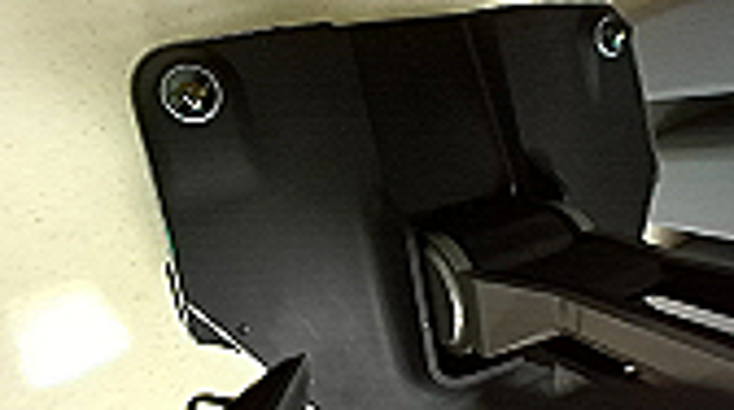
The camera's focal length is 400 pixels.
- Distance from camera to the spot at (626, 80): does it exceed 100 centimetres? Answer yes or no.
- no
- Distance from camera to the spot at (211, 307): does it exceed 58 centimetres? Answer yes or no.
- no
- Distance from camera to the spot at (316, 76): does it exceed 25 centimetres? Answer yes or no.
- yes
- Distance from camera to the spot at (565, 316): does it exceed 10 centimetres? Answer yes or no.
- yes
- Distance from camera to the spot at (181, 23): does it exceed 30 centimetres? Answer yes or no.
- yes
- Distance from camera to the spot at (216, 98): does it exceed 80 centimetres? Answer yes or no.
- no
